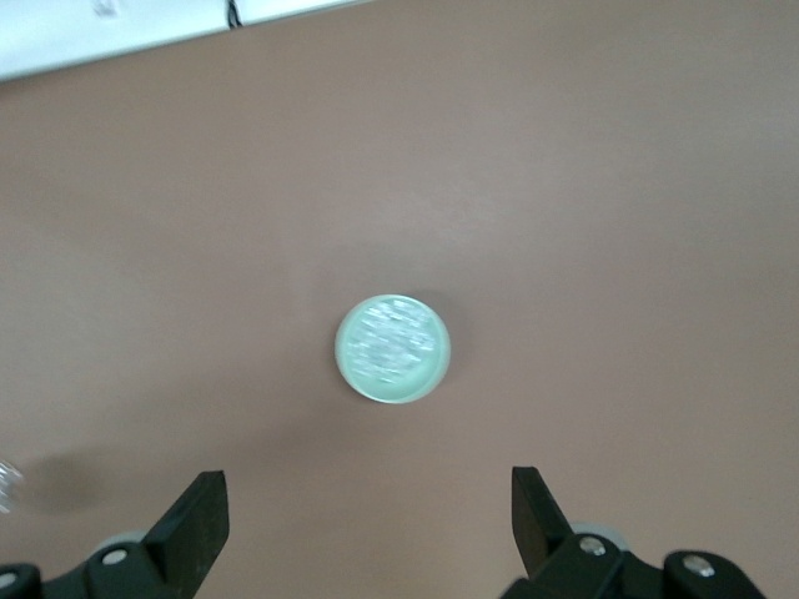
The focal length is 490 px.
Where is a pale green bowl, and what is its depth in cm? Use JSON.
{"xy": [408, 386], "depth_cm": 62.9}
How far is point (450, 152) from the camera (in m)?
0.645
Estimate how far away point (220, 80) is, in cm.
62.7
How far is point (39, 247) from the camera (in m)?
0.625
